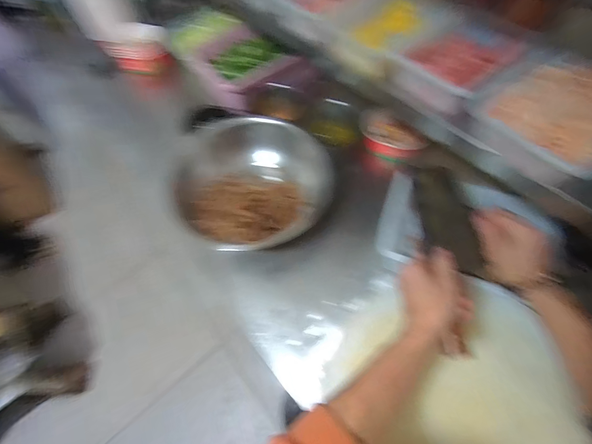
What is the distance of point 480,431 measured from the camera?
0.433m

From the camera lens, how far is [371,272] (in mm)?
692

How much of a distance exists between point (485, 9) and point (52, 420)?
2.301m

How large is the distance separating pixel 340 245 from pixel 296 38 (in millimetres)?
457

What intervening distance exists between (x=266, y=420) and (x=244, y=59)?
1.316m

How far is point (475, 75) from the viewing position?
1.388 feet

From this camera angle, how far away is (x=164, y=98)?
46.20 inches

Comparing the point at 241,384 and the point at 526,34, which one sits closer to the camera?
the point at 526,34

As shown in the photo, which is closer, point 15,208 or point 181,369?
point 181,369

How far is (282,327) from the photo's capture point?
65.1cm

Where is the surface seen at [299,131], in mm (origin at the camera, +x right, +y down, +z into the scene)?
(9, -225, 754)

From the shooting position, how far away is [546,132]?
35.0 centimetres

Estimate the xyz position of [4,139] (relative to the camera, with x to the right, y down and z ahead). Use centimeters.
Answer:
(-180.1, -51.4, 194.4)

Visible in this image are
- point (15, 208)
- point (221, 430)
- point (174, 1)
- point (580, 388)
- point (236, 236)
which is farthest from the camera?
point (15, 208)

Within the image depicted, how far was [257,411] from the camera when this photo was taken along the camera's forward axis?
1257mm

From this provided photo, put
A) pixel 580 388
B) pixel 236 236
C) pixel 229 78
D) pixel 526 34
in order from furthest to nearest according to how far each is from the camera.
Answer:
pixel 229 78 > pixel 236 236 > pixel 526 34 > pixel 580 388

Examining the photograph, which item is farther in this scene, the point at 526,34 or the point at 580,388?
the point at 526,34

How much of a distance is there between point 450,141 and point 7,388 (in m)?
1.582

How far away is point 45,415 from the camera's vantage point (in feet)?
5.120

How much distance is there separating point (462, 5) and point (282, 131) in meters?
0.441

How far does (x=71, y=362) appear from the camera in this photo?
54.98 inches

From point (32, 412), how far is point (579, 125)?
7.195ft

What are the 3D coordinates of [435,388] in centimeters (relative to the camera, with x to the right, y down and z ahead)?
(21.1, 24.9, 45.9)
